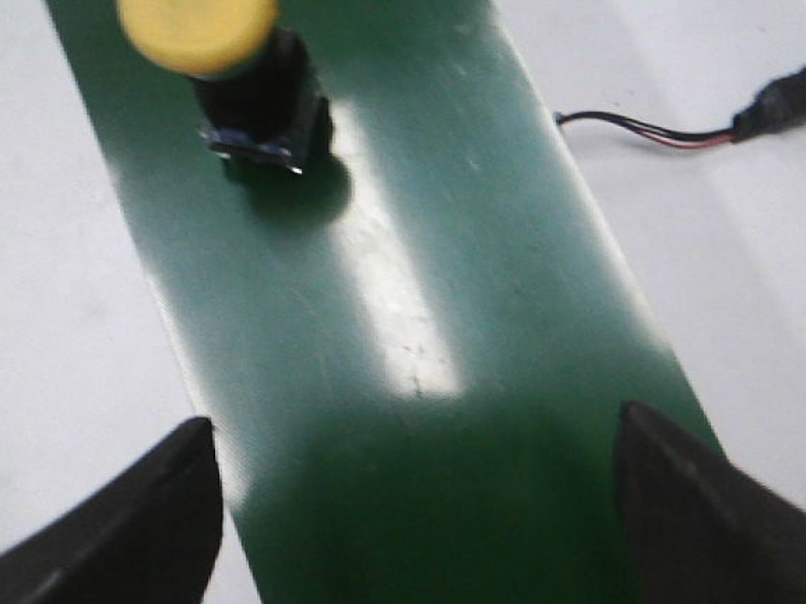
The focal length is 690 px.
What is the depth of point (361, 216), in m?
0.229
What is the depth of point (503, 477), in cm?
21.2
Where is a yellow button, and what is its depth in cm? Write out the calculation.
Location: (197, 16)
Opposite edges: (119, 16), (277, 16)
Span in pixels = 277 − 119 = 158 px
Physical span ≈ 3.2 cm
Depth = focal length × physical span / span in pixels = 690 × 3.2 / 158 = 14.0 cm
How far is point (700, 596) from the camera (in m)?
0.088
